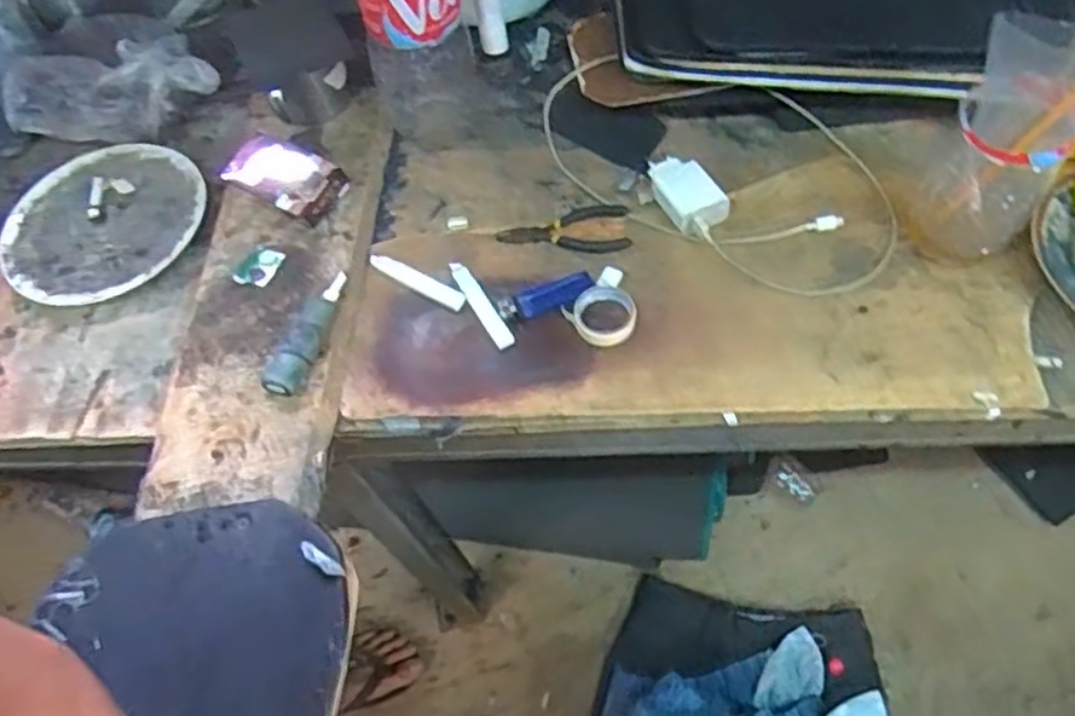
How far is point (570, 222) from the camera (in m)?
0.710
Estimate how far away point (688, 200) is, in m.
0.703
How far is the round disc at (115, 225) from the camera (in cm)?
72.0
